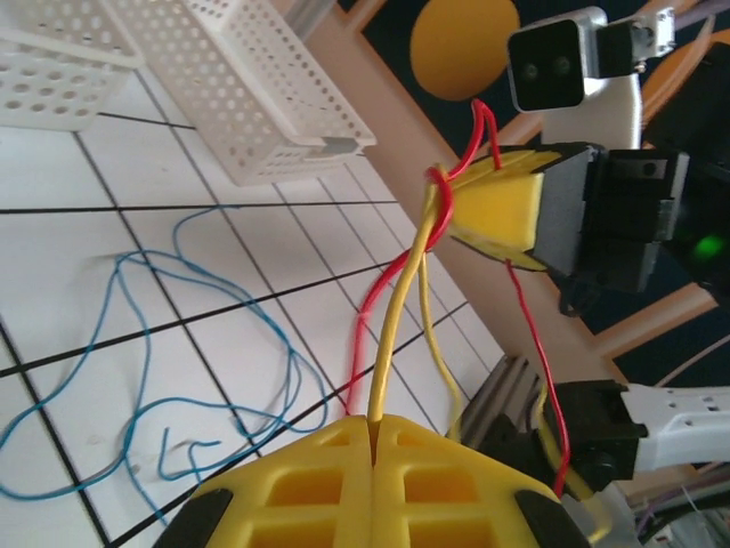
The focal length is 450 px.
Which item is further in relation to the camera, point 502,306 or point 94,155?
point 502,306

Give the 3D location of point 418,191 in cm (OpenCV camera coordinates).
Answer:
(9.8, -15.2, 80.3)

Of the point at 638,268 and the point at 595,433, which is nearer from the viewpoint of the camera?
the point at 638,268

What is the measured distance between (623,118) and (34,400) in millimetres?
330

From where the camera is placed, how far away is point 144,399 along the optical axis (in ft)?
0.867

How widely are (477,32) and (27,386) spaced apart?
75.2cm

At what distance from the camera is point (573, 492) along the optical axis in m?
0.404

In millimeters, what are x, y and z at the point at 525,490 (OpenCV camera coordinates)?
(23, 31, 64)

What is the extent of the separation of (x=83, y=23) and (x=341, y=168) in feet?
1.245

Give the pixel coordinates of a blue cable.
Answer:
(126, 260)

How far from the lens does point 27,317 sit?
24.5 cm

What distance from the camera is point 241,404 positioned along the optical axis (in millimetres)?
310

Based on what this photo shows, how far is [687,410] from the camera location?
15.24 inches

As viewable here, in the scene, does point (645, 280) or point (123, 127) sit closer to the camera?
point (645, 280)

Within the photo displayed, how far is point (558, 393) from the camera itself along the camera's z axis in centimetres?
43.2

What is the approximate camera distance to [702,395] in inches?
15.71

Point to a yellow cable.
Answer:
(394,331)

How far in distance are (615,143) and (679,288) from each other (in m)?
0.529

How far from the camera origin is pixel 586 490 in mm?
398
